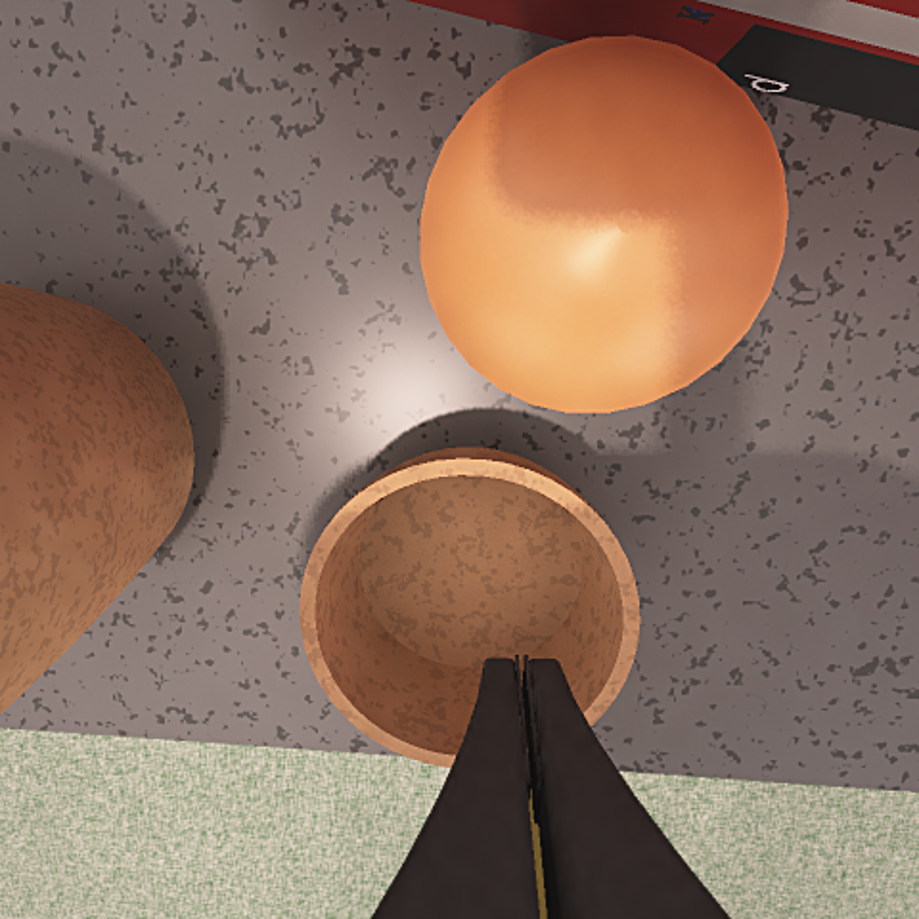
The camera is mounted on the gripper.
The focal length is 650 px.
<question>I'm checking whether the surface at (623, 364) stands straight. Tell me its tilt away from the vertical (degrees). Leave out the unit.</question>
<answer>51</answer>
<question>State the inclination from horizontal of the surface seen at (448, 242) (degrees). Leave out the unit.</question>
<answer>54</answer>
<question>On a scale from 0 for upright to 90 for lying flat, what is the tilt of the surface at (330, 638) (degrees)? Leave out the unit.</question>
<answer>5</answer>
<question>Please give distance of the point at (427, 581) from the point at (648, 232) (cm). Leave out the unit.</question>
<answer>11.3</answer>
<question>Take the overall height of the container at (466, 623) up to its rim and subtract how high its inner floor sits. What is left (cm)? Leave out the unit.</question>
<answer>3.2</answer>
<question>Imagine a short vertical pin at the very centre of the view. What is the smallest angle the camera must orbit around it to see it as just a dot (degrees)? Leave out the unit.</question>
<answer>14</answer>
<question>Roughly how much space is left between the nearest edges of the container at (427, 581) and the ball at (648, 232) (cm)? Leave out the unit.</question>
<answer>1.4</answer>
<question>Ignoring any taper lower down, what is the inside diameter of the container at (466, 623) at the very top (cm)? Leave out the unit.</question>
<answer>7.0</answer>
